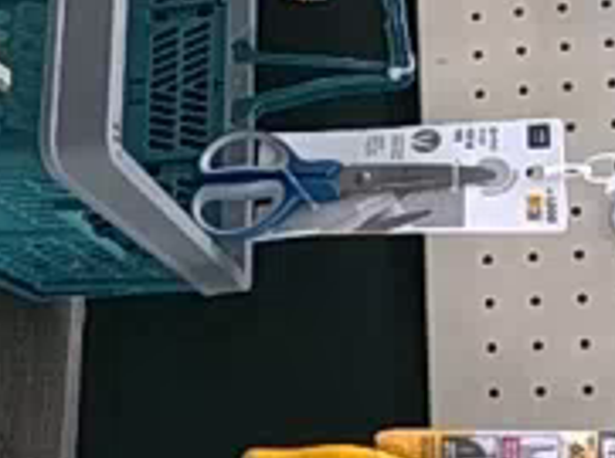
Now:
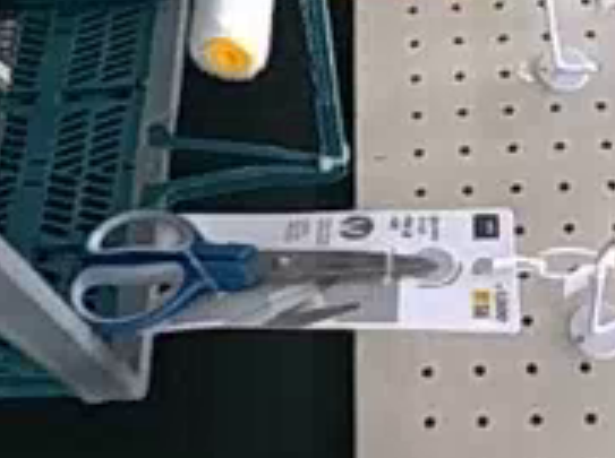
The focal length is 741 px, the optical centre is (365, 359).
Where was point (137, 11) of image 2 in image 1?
out of view
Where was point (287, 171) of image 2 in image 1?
[359, 81]
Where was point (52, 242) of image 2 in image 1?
[160, 156]
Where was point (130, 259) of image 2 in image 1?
[237, 177]
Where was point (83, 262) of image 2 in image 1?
[194, 178]
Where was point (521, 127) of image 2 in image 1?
[573, 24]
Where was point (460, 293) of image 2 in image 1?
[516, 198]
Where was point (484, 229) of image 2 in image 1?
[537, 138]
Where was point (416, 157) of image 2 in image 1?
[475, 59]
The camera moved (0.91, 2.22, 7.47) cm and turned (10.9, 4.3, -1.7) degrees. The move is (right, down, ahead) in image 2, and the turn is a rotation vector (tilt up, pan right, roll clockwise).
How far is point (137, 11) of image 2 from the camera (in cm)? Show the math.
Match in image 1: out of view, so can't triangulate
Depth ≈ 49.9 cm
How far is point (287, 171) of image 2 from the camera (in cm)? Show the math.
Match in image 1: (359, 81)
Lens distortion: small
Without the rotation = (359, 81) rotated by (-10.9, -4.3, 1.7) degrees = (311, 231)
Disparity in y = 231 - 171 = 60 px
Pixels from centre = 231 - 359 = -128 px
Depth = (focal length * move down - pixels from centre * move ahead) / disparity = (741 * 2.22 - (-128) * 7.47) / 60 = (1645.02 - (-956.16)) / 60 = 2601.18 / 60 = 43.4 cm
